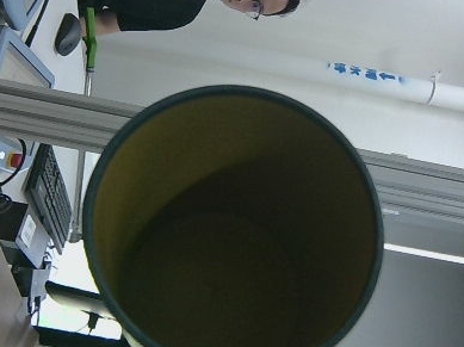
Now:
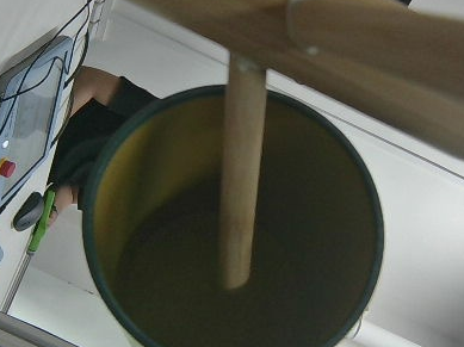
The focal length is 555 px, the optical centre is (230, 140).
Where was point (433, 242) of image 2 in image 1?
out of view
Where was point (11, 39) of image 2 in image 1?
out of view
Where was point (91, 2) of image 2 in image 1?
out of view
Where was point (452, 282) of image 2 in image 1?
out of view
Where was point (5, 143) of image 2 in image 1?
out of view
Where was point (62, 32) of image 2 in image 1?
out of view
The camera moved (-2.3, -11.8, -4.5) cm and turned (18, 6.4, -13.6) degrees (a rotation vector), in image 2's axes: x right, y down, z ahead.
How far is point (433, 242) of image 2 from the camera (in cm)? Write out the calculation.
Match in image 1: out of view, so can't triangulate
Estimated depth ≈ 276.7 cm
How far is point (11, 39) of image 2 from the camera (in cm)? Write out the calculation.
Match in image 1: out of view, so can't triangulate
Estimated depth ≈ 84.3 cm
